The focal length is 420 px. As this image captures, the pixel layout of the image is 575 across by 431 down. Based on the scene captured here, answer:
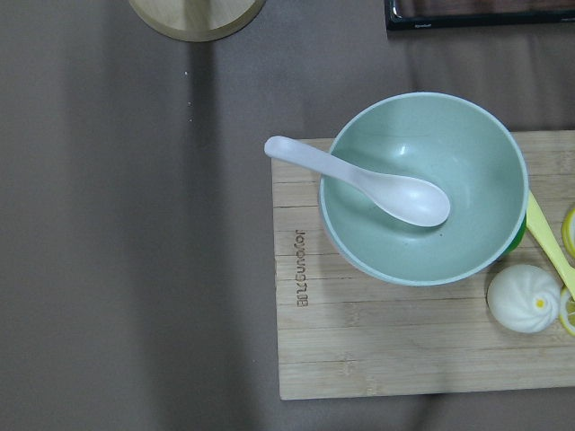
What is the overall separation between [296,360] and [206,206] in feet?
0.545

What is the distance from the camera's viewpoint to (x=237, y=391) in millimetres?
385

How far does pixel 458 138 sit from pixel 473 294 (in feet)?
0.516

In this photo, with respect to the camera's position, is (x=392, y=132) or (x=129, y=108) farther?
(x=129, y=108)

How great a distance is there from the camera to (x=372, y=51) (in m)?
0.409

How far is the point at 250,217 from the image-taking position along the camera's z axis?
0.396 m

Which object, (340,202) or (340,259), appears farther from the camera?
(340,259)

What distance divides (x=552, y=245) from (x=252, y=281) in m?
0.279

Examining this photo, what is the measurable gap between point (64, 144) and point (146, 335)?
0.200 meters

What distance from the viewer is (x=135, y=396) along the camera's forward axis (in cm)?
38.4

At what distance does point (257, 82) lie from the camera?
1.331 ft

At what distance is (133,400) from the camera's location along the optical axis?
38.4 cm

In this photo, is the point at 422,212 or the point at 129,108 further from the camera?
the point at 129,108

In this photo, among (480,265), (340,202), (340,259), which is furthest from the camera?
(340,259)

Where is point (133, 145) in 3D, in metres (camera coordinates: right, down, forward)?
(-0.149, -0.067, 0.400)

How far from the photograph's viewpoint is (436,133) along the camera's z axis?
1.045ft

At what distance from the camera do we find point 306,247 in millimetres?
385

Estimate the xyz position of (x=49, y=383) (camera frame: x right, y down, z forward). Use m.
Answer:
(-0.222, 0.158, 0.384)

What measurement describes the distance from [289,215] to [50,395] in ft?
0.911

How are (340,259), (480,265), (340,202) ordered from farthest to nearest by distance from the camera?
(340,259) > (340,202) > (480,265)

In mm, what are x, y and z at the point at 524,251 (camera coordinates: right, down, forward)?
(221, 35, 389)

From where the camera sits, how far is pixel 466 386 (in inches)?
15.06

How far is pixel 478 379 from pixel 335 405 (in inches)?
5.28
